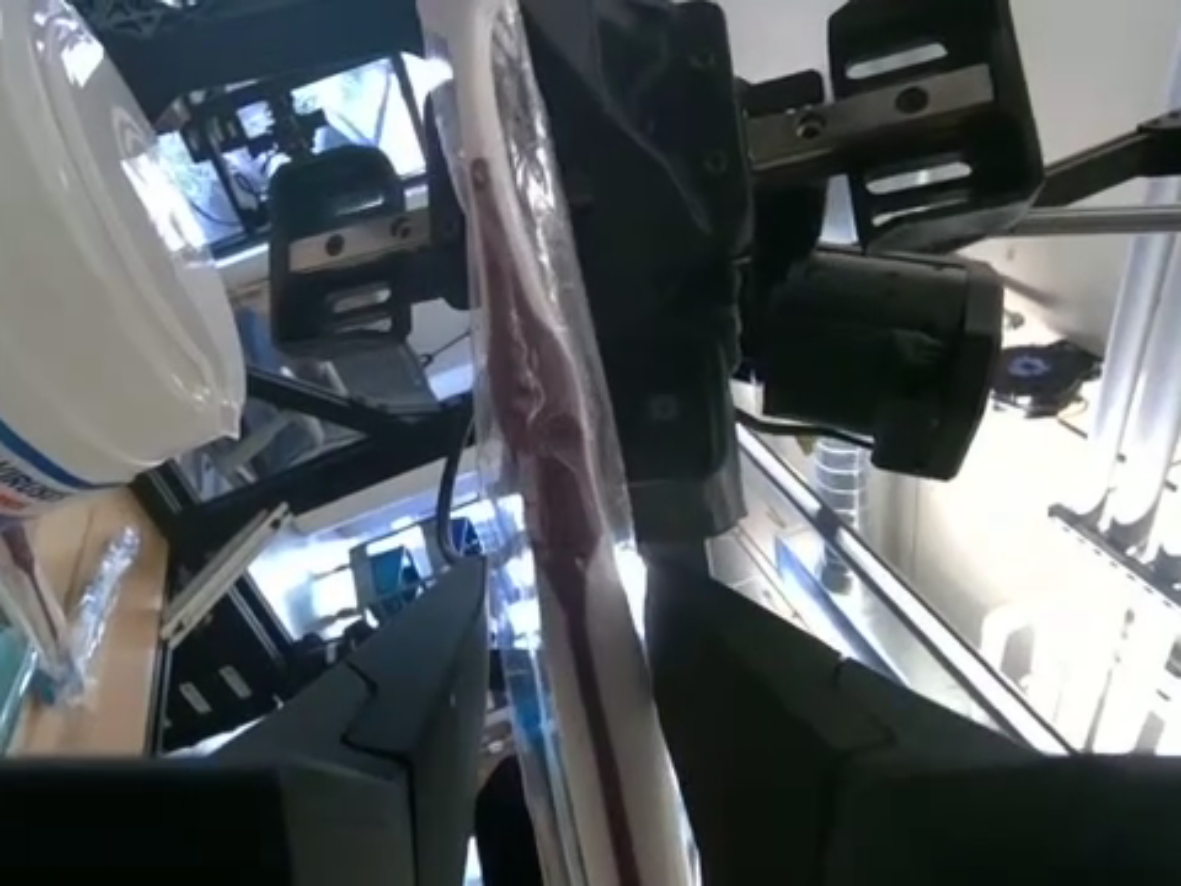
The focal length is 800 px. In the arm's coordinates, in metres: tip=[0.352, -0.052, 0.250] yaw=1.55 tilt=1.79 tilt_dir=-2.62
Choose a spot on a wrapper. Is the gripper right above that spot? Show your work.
Wrapper: pixel (586, 663)
Where the gripper would land: left of the image
Error right in the image ≈ 0.009 m
Error up in the image ≈ -0.007 m
Image right, in the arm's axes = (cos(yaw), sin(yaw)) = (cos(1.55), sin(1.55)) = (0.021, 1.000)
Image up, in the arm's axes = (-sin(yaw), cos(yaw)) = (-1.000, 0.021)
Move = error right · image right + error up · image up = 0.009 · (0.021, 1.000) + (-0.007) · (-1.000, 0.021) = (0.007, 0.009) m
New position = tip + move = (0.352, -0.052) + (0.007, 0.009) = (0.359, -0.043) m
Distance to move = √(0.007² + 0.009²) = 0.011 m
Lined up (within 0.02 m)? 0.011 < 0.02, so yes
